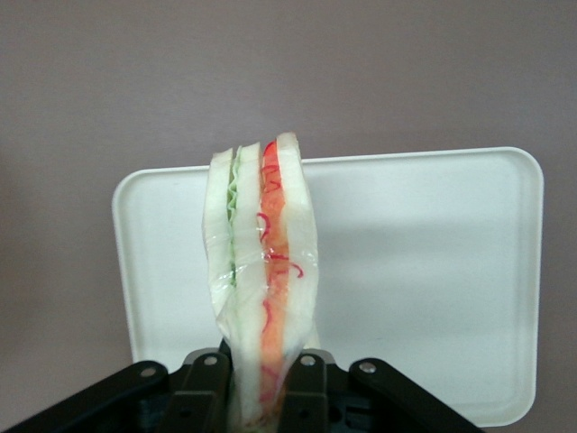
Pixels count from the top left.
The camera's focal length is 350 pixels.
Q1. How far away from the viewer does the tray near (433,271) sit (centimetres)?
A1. It's roughly 32.5 centimetres from the lens.

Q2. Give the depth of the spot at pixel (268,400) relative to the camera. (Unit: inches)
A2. Roughly 4.7 inches.

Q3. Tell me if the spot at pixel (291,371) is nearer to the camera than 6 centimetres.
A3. No.

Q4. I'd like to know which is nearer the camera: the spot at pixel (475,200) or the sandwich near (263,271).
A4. Closer: the sandwich near (263,271)

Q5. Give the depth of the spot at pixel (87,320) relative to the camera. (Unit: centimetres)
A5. It's roughly 33.7 centimetres from the lens.

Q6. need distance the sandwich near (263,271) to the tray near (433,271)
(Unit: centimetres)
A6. Around 23.7 centimetres.

